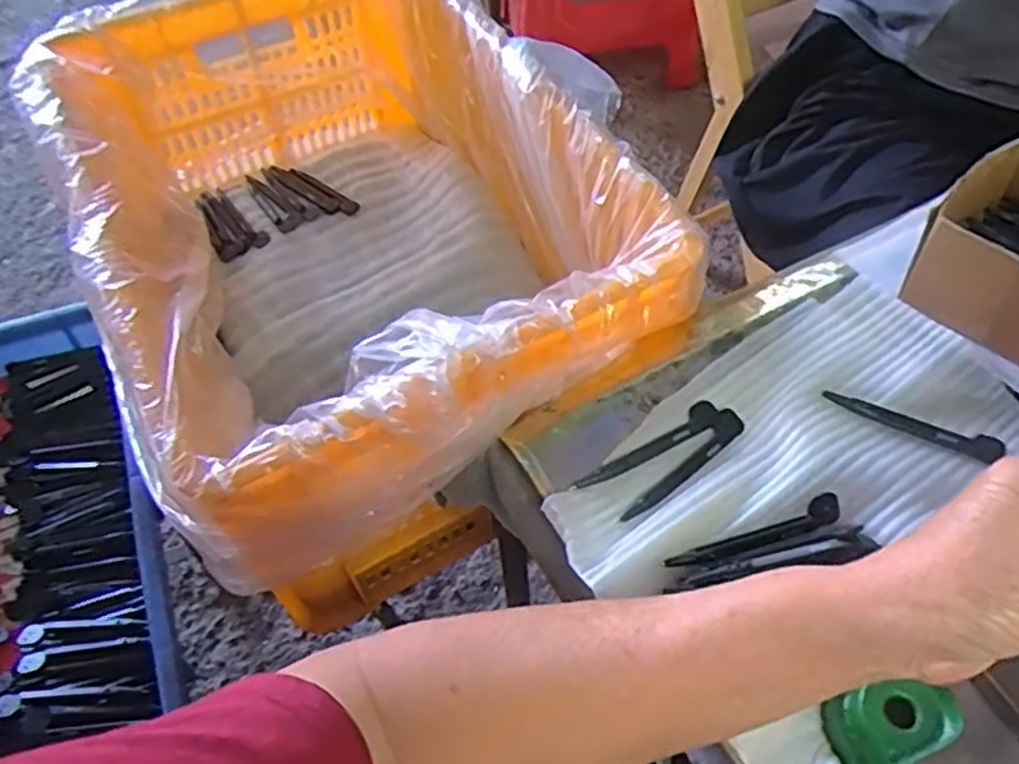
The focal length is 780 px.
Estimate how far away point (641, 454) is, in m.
0.440
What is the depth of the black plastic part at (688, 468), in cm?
43.3
